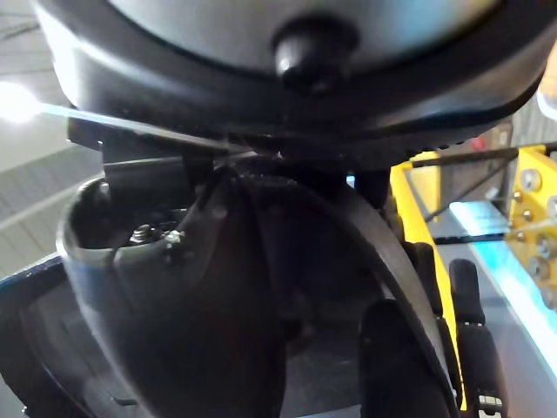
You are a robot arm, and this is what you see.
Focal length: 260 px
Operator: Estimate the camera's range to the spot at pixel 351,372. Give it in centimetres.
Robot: 10.0 cm
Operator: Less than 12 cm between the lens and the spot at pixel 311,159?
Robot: Yes
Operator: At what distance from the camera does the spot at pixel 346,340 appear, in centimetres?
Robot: 9.3 cm
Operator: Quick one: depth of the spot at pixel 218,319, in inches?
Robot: 2.4 in
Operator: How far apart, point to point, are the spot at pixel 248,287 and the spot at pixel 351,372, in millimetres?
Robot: 61 mm
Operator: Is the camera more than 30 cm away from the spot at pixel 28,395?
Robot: No
